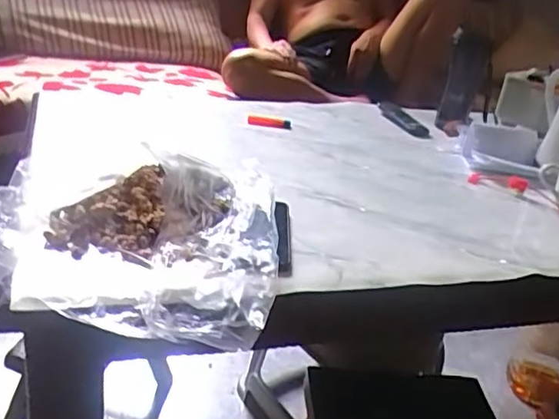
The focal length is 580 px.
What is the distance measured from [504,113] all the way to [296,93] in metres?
0.54

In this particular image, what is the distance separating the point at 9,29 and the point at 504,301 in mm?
1681

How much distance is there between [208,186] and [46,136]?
39.97 inches

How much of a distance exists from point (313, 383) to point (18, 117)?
3.384 feet

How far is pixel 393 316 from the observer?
28.14 inches

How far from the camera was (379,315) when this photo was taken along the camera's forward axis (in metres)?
0.71

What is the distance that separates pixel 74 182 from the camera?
59.75 inches

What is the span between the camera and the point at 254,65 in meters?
1.74

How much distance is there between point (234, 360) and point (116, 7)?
1.31 metres

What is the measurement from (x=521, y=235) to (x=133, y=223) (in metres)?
0.57

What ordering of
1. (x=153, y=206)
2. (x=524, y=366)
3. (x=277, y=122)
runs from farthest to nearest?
(x=524, y=366) → (x=277, y=122) → (x=153, y=206)

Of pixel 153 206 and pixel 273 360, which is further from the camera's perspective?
pixel 273 360

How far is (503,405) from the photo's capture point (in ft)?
4.40

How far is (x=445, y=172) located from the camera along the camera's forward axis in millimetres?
1046

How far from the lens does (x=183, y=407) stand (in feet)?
3.80

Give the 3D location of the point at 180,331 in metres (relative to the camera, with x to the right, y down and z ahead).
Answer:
(-0.087, 0.107, 0.508)

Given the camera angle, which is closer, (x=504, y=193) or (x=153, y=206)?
(x=153, y=206)

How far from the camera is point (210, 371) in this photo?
1230mm

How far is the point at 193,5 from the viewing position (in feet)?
6.81

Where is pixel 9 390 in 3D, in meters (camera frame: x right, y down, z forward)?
(-0.533, 0.357, 1.135)

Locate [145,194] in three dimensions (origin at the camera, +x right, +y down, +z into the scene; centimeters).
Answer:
(-16.3, -1.8, 70.1)

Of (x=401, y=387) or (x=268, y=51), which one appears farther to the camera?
(x=268, y=51)

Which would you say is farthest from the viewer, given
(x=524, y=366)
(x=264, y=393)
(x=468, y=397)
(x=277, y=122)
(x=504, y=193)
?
(x=524, y=366)
